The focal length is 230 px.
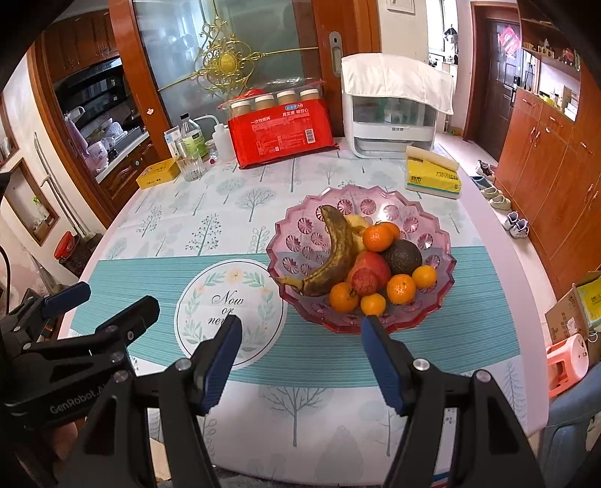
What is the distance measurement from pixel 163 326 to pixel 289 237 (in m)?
0.272

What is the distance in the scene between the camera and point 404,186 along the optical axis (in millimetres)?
490

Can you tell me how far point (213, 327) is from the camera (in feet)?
1.100

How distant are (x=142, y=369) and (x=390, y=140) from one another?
2.495 ft

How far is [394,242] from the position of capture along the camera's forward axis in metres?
0.312

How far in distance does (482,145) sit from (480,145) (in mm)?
49

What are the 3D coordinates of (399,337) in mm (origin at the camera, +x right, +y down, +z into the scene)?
(137, 111, 288)

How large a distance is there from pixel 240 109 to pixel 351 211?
432mm

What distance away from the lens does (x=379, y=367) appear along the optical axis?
89 mm

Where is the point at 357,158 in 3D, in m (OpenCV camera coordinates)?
(0.156, -0.278, 0.585)

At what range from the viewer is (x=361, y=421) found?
227mm

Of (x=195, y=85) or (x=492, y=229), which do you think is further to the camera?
(x=195, y=85)

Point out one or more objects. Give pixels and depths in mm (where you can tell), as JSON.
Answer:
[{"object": "dark avocado", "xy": [402, 257], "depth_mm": 297}, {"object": "brown-spotted banana", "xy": [336, 252], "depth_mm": 303}, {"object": "pink glass bowl", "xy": [297, 240]}]

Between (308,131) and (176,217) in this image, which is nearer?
(176,217)

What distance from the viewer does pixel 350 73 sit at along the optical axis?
38.6cm

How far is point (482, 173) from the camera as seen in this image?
1.638m

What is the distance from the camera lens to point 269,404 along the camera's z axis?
0.255 meters

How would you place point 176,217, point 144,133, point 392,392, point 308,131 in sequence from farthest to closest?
point 144,133 > point 308,131 > point 176,217 > point 392,392
